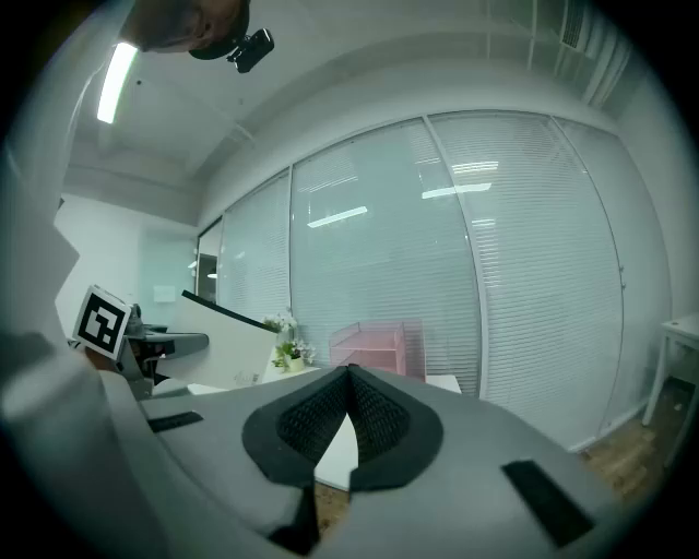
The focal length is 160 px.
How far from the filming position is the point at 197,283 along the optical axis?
194.0 cm

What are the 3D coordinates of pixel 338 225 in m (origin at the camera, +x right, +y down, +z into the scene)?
(-0.075, -0.326, 0.968)

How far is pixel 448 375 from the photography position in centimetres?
66.0

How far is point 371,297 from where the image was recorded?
33.47 inches

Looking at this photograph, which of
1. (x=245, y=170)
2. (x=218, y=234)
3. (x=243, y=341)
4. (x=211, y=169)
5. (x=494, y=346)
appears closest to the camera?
(x=243, y=341)

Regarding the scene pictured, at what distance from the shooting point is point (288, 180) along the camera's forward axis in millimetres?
1167

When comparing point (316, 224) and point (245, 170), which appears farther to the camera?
point (245, 170)

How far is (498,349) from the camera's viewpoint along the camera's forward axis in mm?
578

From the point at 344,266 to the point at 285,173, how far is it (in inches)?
41.45

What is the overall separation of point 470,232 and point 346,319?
779 mm

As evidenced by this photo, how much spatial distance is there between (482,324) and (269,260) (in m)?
1.399

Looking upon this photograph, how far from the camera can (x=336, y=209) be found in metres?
0.982

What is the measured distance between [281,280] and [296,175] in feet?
2.788

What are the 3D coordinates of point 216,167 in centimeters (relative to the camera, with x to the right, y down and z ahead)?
(-227.5, -190.3, 202.3)

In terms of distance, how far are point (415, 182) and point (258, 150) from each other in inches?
74.38

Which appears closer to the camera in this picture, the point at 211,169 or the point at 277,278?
the point at 277,278

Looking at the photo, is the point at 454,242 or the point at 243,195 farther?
the point at 243,195

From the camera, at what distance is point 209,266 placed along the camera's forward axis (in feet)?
5.911

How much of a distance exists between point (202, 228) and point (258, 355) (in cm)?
272.2

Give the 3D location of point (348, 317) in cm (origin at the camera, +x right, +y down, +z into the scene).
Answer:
(-0.8, 20.9, 89.1)

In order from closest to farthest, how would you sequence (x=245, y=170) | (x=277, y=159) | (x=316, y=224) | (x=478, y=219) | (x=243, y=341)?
(x=243, y=341), (x=478, y=219), (x=316, y=224), (x=277, y=159), (x=245, y=170)

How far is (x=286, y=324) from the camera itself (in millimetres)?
929

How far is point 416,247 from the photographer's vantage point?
78.0 cm
